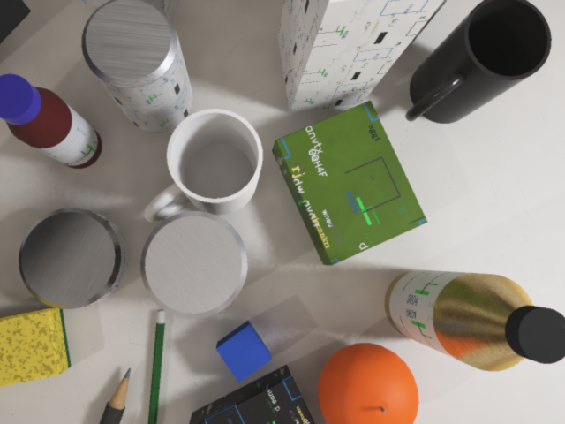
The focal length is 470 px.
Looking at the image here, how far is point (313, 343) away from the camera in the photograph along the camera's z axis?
1.406 ft

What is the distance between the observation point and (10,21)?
33.9 centimetres

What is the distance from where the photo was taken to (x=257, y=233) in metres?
0.433

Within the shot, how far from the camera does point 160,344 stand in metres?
0.408

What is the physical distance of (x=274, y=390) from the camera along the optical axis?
1.245ft

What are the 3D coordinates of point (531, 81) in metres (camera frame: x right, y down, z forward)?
(0.244, -0.128, 0.474)

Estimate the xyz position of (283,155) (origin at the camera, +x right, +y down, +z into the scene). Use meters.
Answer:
(0.001, -0.049, 0.402)

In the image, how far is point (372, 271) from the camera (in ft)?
1.444

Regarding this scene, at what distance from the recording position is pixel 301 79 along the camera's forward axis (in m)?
0.364

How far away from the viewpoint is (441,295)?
0.328 m

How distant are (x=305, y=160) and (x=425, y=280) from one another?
13.8 centimetres

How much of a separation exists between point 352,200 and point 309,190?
38 mm

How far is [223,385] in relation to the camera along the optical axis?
41.7cm

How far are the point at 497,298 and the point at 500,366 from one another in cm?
4.5

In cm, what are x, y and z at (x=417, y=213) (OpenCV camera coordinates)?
(11.4, 0.1, 40.7)

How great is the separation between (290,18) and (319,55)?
6.9 centimetres

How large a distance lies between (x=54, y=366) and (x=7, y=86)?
225mm
